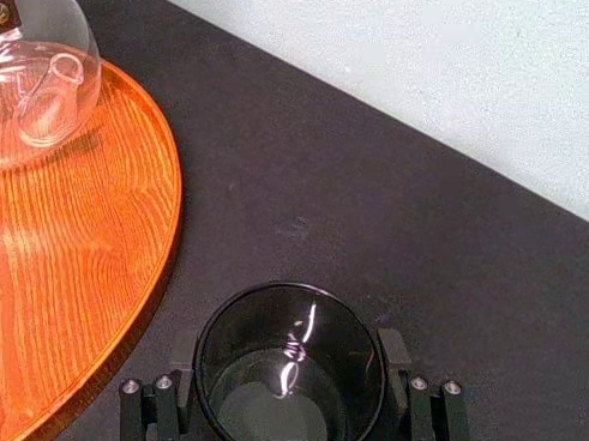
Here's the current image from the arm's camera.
How far is point x=234, y=150 from me, looking through this camera (m)? A rough figure will do.
0.31 metres
How far is point x=108, y=424 from me, looking through this camera (m)? A rough figure will do.
0.20 metres
How far is point x=522, y=288 from me, looking through this camera (m)? A rough figure will do.
0.27 metres
How far is point x=586, y=120 from me, looking through this camera (m)? A rough figure will do.
0.28 metres
